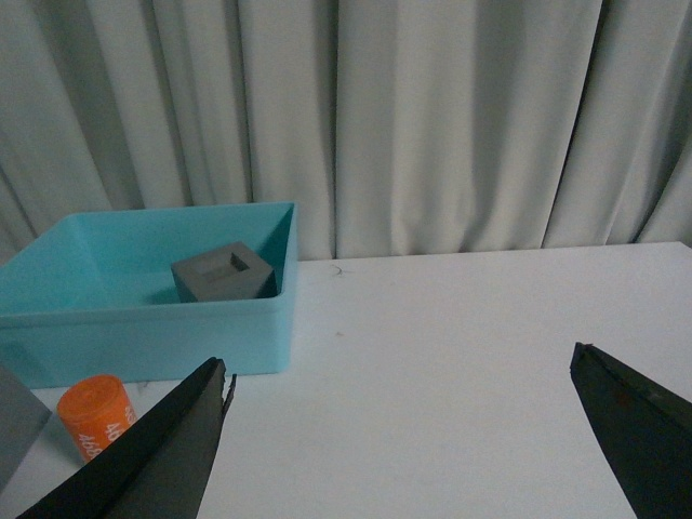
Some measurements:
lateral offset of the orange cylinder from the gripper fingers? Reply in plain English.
Around 195 mm to the left.
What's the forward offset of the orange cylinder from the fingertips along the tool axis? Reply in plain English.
The orange cylinder is 144 mm ahead.
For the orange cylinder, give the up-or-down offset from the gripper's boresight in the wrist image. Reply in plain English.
190 mm down relative to the gripper axis.
